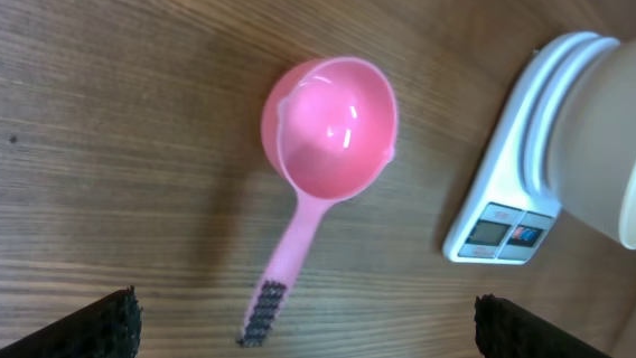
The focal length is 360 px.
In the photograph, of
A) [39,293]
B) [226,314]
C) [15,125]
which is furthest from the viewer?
[226,314]

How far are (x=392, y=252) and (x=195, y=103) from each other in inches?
7.47

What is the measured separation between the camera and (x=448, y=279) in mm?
347

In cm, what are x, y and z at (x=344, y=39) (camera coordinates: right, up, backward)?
(1.5, 7.8, -20.4)

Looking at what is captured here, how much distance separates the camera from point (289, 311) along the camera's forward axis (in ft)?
0.818

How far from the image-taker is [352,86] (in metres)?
0.197

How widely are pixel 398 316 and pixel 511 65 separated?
0.759 feet

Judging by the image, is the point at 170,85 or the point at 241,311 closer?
the point at 170,85

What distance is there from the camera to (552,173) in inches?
11.00

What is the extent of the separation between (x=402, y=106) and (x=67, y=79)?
7.33 inches

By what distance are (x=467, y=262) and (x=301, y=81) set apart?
10.92 inches

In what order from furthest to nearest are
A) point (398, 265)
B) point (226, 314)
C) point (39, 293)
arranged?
point (398, 265) → point (226, 314) → point (39, 293)

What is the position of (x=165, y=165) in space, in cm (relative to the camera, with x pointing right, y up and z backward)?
(-7.3, 0.7, -17.4)

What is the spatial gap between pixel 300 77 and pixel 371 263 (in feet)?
0.545

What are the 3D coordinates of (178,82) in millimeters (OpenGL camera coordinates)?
(-63, 44, -165)

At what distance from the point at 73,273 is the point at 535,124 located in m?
0.314

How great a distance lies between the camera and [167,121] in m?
0.168

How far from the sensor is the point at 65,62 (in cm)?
14.1

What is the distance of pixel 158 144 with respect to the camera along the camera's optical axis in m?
0.169

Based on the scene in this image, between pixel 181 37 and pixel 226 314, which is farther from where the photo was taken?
pixel 226 314

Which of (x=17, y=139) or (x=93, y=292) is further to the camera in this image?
(x=93, y=292)

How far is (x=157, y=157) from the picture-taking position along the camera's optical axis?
171mm

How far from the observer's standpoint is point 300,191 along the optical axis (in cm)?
17.9
